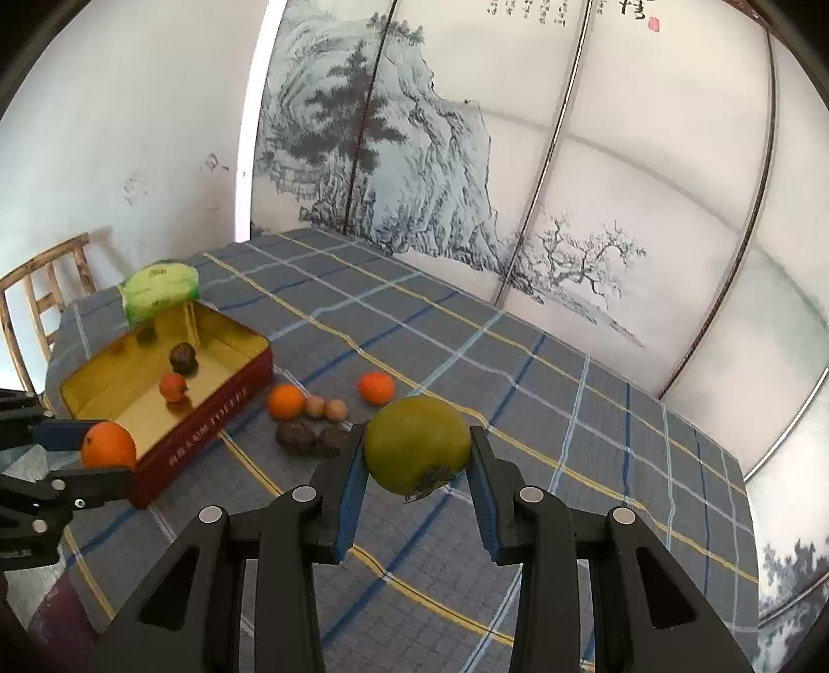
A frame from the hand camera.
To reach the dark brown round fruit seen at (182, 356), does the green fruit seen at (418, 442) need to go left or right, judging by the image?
left

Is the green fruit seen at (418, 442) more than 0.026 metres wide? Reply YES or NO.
YES

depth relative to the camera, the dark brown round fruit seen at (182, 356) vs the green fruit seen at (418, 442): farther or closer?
farther

